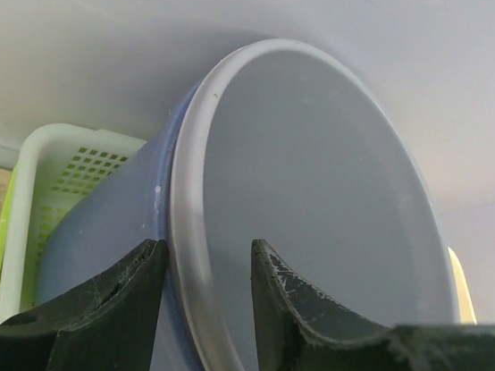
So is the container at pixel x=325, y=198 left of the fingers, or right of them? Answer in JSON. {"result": "right"}
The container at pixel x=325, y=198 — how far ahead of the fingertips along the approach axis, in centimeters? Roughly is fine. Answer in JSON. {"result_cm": 11}
